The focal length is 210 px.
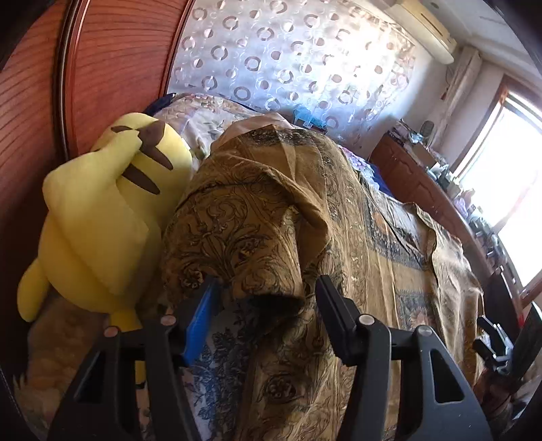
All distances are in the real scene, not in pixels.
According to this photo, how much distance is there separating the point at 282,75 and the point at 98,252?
1952 millimetres

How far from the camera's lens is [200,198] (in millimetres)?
149

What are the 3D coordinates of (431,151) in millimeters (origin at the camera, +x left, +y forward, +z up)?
(-1626, 1511, 736)

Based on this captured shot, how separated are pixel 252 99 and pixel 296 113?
433mm

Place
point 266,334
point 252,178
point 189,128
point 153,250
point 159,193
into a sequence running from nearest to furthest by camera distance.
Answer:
point 266,334, point 252,178, point 153,250, point 159,193, point 189,128

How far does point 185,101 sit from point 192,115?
19.5 cm

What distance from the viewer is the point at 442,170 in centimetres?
139.5

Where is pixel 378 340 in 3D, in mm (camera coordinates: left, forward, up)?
(-39, 59, -41)

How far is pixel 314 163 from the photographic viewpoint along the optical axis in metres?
0.198

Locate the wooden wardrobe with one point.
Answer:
(30,112)

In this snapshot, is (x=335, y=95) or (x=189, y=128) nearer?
(x=189, y=128)

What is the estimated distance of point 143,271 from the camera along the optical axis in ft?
0.763

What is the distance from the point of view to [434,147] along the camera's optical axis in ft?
5.127

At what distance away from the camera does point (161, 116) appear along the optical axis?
0.684 metres

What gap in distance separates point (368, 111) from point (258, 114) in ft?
4.250

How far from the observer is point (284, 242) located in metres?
0.115

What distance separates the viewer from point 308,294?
0.383 ft

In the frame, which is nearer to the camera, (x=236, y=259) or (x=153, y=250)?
(x=236, y=259)
